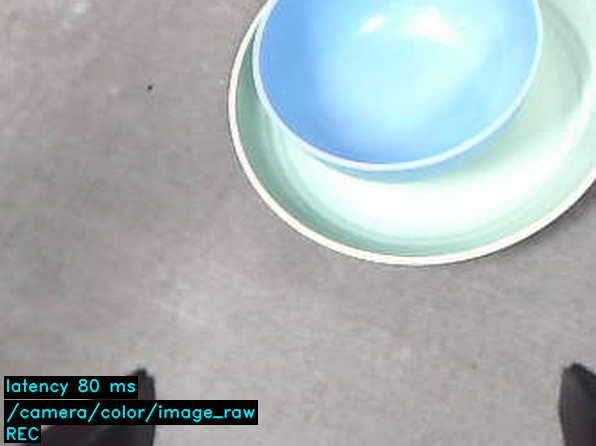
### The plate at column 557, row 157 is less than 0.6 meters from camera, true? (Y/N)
Y.

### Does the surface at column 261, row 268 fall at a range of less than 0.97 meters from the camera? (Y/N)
Y.

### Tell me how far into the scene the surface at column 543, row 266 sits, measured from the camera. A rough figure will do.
Close to 0.37 meters.

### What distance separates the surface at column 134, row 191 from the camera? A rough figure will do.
Maybe 0.44 meters.

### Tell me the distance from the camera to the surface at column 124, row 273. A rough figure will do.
Roughly 0.42 meters.

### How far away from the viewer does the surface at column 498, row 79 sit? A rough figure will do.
I'd estimate 0.41 meters.

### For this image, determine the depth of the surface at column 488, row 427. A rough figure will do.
Somewhere near 0.35 meters.

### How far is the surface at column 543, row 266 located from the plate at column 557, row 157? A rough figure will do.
Around 0.06 meters.

